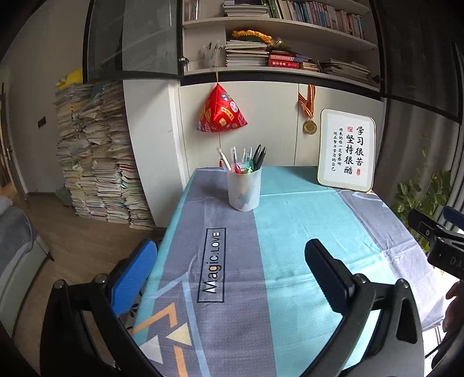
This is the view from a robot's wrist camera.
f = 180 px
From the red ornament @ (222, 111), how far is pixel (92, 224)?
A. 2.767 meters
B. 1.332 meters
B
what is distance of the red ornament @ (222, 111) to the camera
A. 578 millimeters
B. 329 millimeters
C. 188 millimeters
A
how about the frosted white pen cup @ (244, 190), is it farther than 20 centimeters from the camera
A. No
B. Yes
B
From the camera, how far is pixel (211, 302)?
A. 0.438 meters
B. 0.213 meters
B
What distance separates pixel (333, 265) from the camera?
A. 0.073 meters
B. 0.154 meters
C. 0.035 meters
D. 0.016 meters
A
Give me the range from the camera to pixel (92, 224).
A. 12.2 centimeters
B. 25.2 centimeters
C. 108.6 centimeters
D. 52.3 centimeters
C
